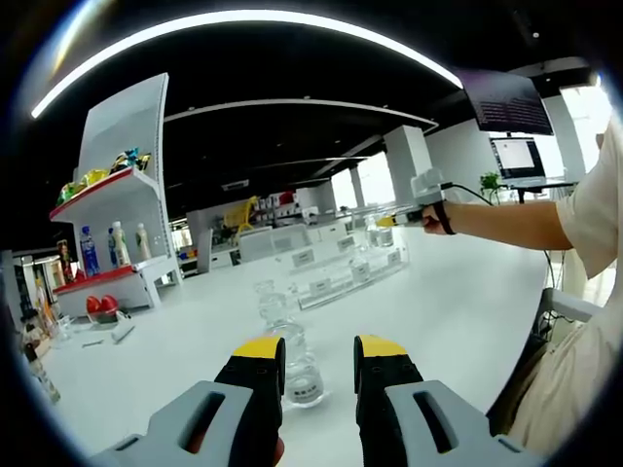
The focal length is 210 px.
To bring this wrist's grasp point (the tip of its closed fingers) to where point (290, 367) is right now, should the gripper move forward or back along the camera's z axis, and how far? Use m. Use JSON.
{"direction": "forward", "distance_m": 0.037}

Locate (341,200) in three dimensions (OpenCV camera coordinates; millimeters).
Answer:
(656, -1016, 5760)

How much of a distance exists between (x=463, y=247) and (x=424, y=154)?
179.41 inches

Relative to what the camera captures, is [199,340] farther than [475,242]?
No

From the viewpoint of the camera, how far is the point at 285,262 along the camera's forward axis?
46.0 centimetres

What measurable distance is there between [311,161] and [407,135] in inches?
99.57

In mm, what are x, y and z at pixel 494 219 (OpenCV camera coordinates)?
(327, -32, 275)

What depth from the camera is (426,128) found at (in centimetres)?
428.6

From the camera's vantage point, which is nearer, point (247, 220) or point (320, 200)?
point (247, 220)

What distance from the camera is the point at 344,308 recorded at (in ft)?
1.244

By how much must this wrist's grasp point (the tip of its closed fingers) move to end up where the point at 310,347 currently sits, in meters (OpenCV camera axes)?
(-0.009, 0.114, 0.150)

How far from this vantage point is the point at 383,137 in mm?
4663

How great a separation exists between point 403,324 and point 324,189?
5813mm

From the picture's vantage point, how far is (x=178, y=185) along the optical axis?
4221 mm

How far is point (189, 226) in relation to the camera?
5040mm

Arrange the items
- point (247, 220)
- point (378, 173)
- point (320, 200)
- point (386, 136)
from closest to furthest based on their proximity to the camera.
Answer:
point (247, 220) → point (386, 136) → point (378, 173) → point (320, 200)

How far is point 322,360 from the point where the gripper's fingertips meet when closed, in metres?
0.162

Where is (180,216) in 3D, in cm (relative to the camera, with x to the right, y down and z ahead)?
(-392.4, -58.0, 492.7)

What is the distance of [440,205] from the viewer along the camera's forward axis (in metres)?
0.383

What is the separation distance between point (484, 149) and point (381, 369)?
5.337 meters

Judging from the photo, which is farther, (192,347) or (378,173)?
(378,173)

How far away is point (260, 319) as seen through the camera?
39.8 cm

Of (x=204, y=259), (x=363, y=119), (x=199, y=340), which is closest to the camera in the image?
(x=199, y=340)

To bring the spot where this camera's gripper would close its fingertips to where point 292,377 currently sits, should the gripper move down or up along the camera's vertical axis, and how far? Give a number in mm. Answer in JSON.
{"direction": "down", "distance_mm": 80}

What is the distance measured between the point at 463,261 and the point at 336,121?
3.980 m

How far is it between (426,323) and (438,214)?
0.792 feet

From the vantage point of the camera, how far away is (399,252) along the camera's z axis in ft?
1.744
